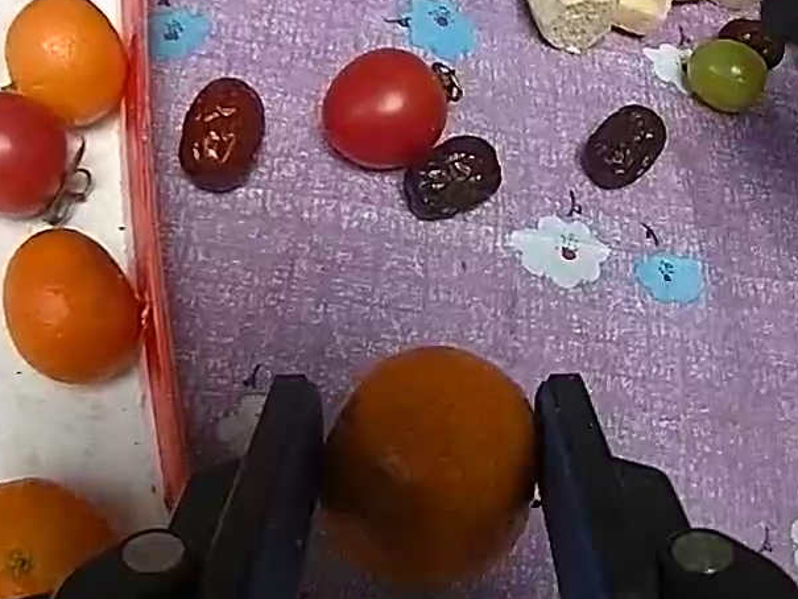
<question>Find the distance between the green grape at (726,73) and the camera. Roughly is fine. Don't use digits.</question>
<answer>Twenty-five centimetres</answer>
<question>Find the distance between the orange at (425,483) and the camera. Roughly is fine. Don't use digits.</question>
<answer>Ten centimetres</answer>
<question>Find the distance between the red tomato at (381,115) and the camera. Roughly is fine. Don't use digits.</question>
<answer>Twenty-one centimetres</answer>
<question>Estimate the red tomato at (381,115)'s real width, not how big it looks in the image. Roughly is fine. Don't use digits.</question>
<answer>Three centimetres</answer>
